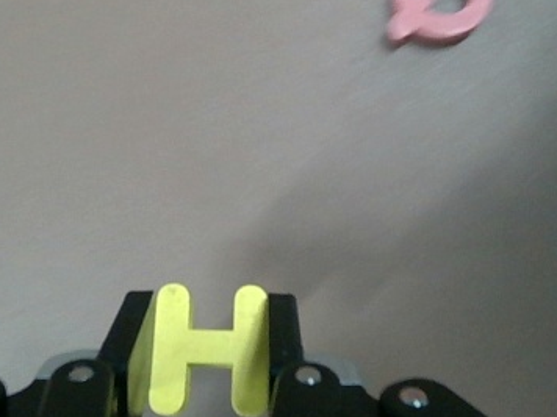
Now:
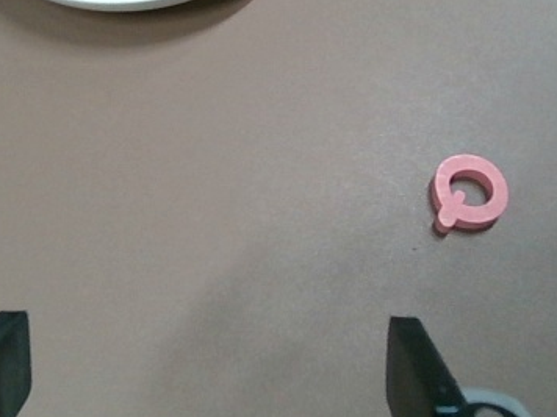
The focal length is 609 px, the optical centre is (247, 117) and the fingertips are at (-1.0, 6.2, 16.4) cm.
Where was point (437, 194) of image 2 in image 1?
out of view
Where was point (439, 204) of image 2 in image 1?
[396, 7]
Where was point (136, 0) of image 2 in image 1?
out of view
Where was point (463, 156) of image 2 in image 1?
out of view
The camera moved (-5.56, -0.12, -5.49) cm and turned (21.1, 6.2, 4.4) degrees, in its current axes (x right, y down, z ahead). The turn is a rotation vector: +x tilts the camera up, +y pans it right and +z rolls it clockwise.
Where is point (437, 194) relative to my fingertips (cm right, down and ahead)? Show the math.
Same point in image 1: out of view, so can't triangulate
Estimated depth ≈ 26.3 cm
Right of the camera = (x - centre x) · depth / focal length = (437 - 247) · 26.3 / 609 = 8.2 cm
Down from the camera = (y - centre y) · depth / focal length = (194 - 117) · 26.3 / 609 = 3.3 cm
Offset = (right, down, depth) - fingertips = (8.2, 3.3, 26.3) - (-1.0, 6.2, 16.4) = (9.2, -2.9, 9.9) cm
Between the fingers? no
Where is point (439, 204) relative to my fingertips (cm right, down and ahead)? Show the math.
Same point in image 1: (396, 7)
Lens distortion: small
Without the rotation = (396, 7) rotated by (-21.1, -6.2, -4.4) degrees = (327, 225)
Shift in x = 327 - 439 = -112 px
Pixels from centre = 327 - 247 = 80 px
Depth = (focal length · move right - pixels from centre · move ahead) / shift = (609 · (-5.56) - 80 · (-5.49)) / (-112) = (-3386.04 - (-439.2)) / (-112) = -2946.84 / (-112) = 26.3 cm
Right of the camera = (x - centre x) · depth / focal length = (439 - 247) · 26.3 / 609 = 8.3 cm
Down from the camera = (y - centre y) · depth / focal length = (204 - 117) · 26.3 / 609 = 3.8 cm
Offset = (right, down, depth) - fingertips = (8.3, 3.8, 26.3) - (-1.0, 6.2, 16.4) = (9.3, -2.4, 9.9) cm
Between the fingers? no
